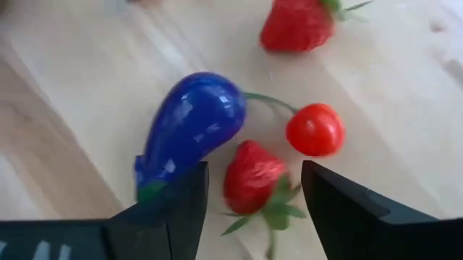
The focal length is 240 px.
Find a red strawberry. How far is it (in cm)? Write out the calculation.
Location: (256, 169)
Opposite edges: (230, 207), (267, 151)
Size in pixels = √((267 - 230)² + (207 - 151)²) = 67 px
Actual size ≈ 3.2 cm
Depth = focal length × actual size / size in pixels = 240 × 3.2 / 67 = 11.5 cm
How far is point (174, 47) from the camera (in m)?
0.133
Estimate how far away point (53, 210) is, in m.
0.138
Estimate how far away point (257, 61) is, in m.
0.127
